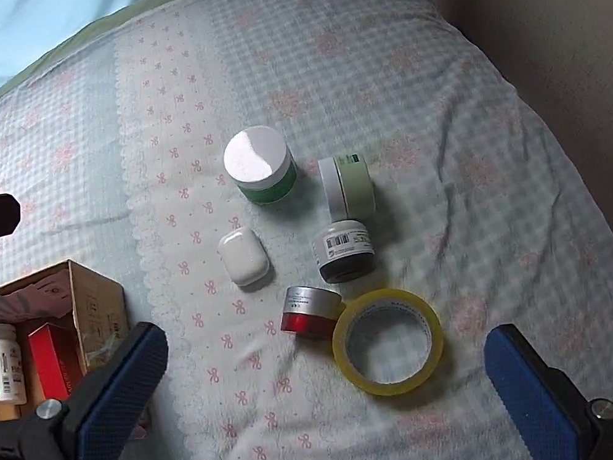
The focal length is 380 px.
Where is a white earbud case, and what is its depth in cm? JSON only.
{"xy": [244, 258], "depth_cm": 37.7}
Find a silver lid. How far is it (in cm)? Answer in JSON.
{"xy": [310, 311], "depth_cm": 32.3}
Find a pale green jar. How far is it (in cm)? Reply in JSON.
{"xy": [350, 186], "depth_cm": 34.1}
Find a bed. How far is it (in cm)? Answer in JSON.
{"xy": [475, 143], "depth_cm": 40.5}
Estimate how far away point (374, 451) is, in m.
0.299
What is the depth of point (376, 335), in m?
0.347
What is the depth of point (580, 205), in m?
0.364
